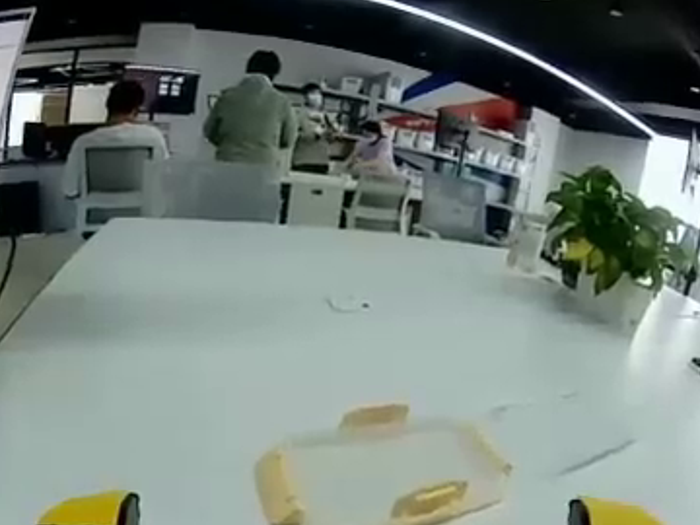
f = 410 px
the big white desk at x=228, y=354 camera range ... 0.43 m
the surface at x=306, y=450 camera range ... 0.30 m
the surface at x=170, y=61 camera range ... 4.69 m
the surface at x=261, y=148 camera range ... 2.55 m
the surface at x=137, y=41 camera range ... 4.45 m
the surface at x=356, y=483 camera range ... 0.27 m
